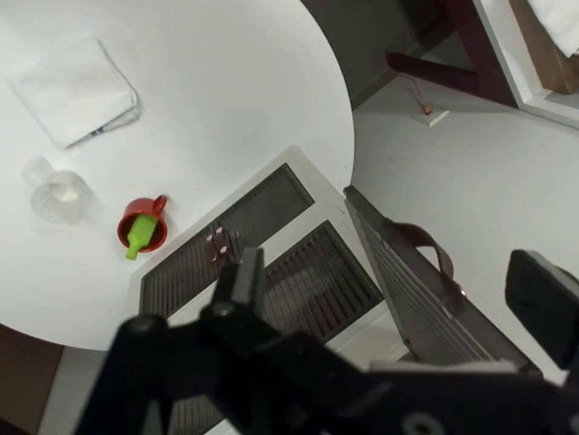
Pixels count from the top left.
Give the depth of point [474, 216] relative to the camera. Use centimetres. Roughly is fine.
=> 93 centimetres.
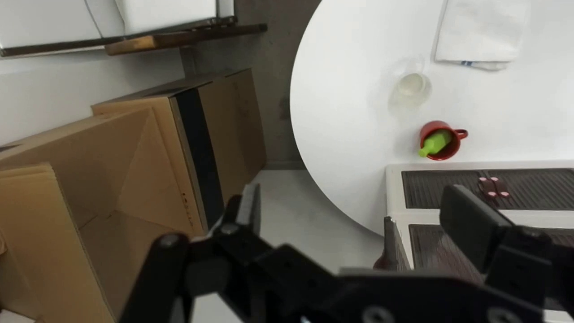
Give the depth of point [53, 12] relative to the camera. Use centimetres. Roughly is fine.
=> 97 centimetres.
